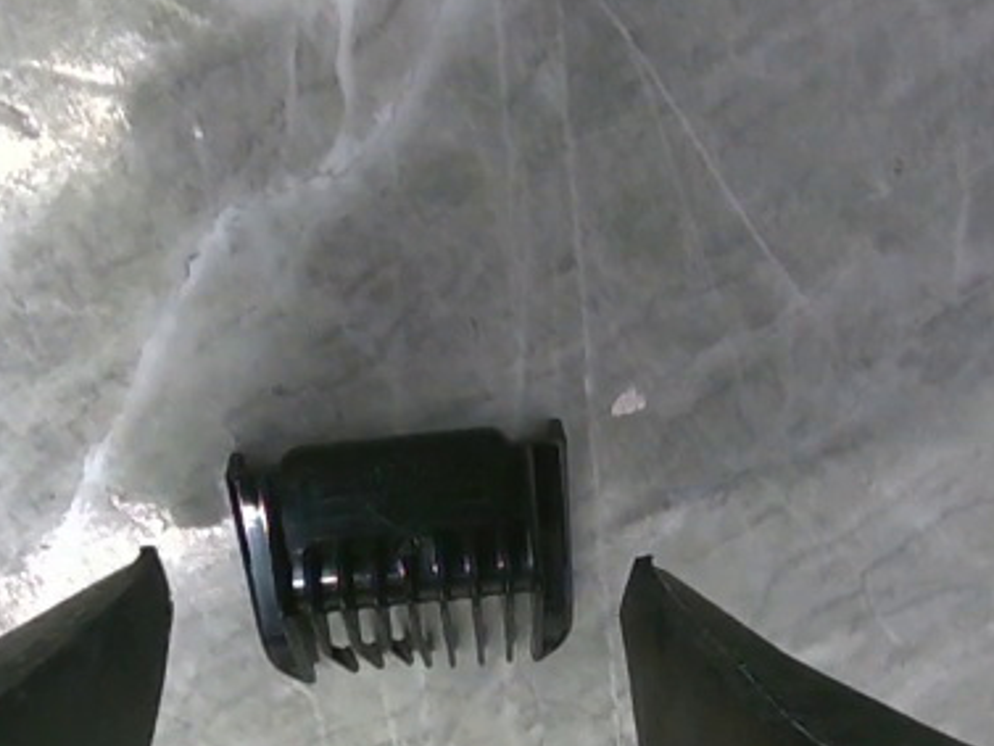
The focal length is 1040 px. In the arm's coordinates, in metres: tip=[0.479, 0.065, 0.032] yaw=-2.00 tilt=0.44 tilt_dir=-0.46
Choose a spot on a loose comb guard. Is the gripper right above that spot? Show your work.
Loose comb guard: pixel (404, 528)
Where the gripper would land: (394, 564)
Error right in the image ~ 0.002 m
Error up in the image ~ 0.006 m
Image right, in the arm's axes = (cos(yaw), sin(yaw)) = (cos(-2.00), sin(-2.00)) = (-0.416, -0.909)
Image up, in the arm's axes = (-sin(yaw), cos(yaw)) = (0.909, -0.416)
Move = error right * image right + error up * image up = 0.002 * (-0.416, -0.909) + 0.006 * (0.909, -0.416) = (0.005, -0.004) m
Goal = tip + move = (0.479, 0.065) + (0.005, -0.004) = (0.484, 0.061) m
Distance to move = sqrt(0.005**2 + (-0.004)**2) = 0.006 m
Lined up (within 0.02 m)? 0.006 < 0.02, so yes
